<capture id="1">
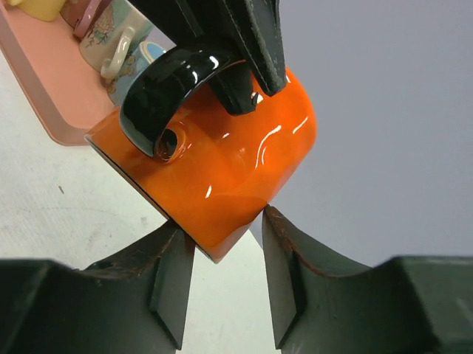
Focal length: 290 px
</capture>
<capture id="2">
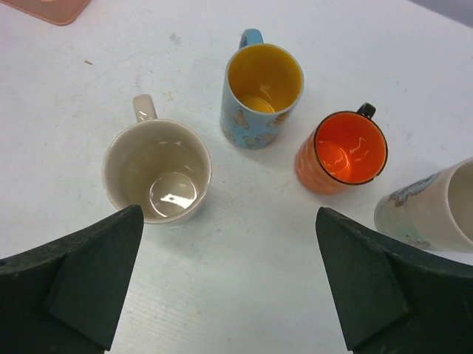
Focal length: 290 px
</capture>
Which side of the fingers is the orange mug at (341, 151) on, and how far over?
Right: 15.1 centimetres.
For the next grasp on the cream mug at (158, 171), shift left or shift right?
Left.
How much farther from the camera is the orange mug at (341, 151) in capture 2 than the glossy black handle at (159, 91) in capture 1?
31.8 centimetres.
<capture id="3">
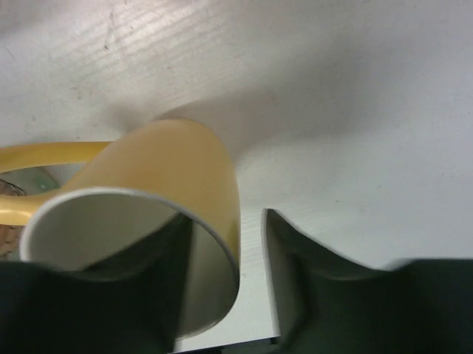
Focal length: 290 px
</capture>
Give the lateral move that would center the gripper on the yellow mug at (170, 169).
Left: 2.0 centimetres.
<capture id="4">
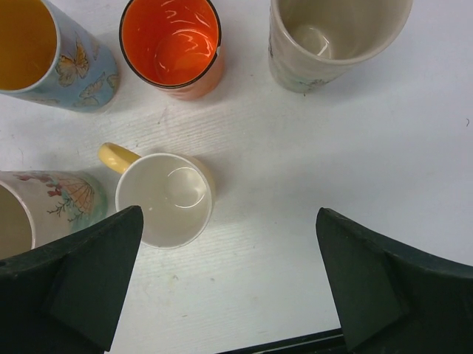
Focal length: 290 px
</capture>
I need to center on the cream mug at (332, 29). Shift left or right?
Right.
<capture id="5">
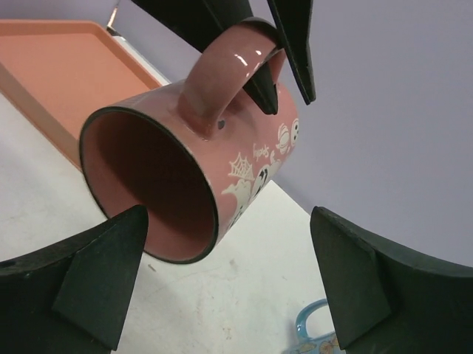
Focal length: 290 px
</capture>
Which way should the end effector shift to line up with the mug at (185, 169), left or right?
Left.
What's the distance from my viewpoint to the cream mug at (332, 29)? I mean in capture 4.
29.7 centimetres.
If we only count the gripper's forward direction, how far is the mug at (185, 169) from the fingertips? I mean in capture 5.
4.9 centimetres.
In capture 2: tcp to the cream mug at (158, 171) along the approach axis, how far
15.0 centimetres.
